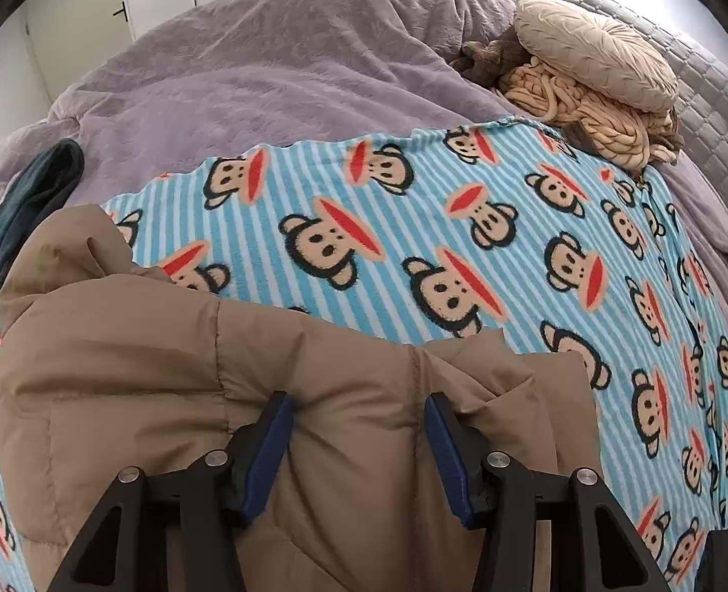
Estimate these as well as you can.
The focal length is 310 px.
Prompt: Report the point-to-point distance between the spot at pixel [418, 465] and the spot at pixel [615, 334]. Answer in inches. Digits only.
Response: 9.1

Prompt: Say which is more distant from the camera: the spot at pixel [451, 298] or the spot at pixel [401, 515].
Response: spot at pixel [451, 298]

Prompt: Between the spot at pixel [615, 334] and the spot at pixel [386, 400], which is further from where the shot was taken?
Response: spot at pixel [615, 334]

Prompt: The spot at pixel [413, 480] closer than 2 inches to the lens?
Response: no

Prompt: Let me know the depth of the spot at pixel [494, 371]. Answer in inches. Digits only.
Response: 5.4

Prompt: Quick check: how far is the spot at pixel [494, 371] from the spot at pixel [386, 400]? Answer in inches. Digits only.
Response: 2.2

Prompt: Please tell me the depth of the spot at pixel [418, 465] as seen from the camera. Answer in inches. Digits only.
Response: 4.6

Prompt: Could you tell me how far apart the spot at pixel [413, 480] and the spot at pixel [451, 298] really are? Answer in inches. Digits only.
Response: 5.7

